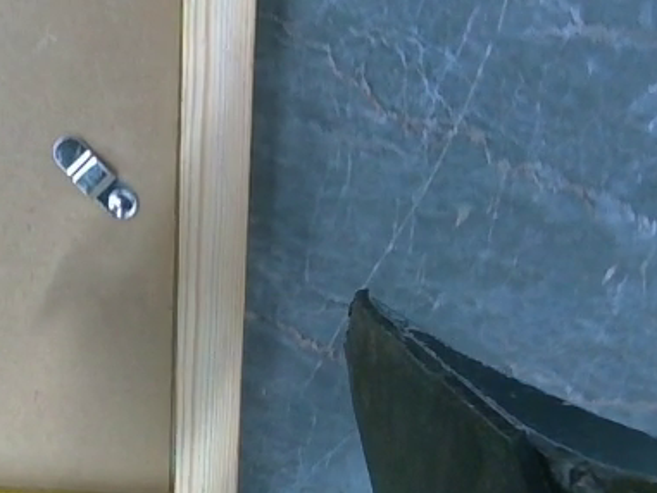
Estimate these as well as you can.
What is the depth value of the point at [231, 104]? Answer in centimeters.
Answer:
16.4 centimeters
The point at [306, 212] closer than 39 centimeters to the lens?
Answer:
yes
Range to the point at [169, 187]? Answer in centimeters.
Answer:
17.3 centimeters
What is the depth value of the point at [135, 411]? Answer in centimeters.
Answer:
18.6 centimeters
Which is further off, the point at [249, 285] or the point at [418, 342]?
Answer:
the point at [249, 285]
